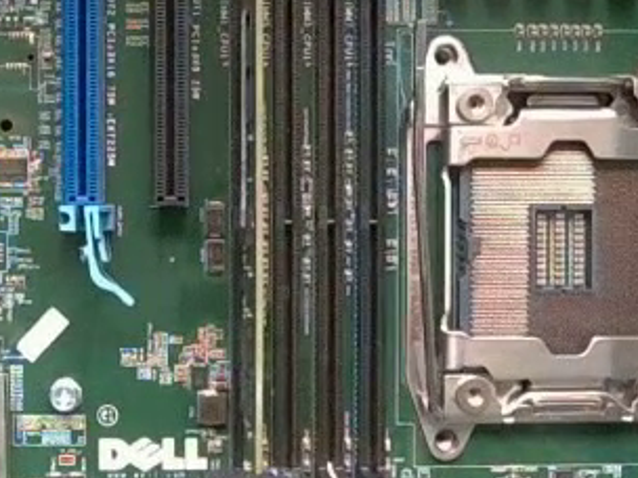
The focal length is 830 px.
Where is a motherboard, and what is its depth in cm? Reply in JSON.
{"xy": [246, 110], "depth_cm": 19.9}
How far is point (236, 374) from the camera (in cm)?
20.0
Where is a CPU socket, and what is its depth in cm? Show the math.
Pixel: (559, 191)
Opposite edges: (560, 79), (564, 423)
Size in the image = √((564 − 560)² + (423 − 79)²) = 344 px
Actual size ≈ 8.3 cm
Depth = focal length × actual size / size in the image = 830 × 8.3 / 344 = 20.0 cm
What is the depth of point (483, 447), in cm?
20.3
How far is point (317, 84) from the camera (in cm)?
19.9
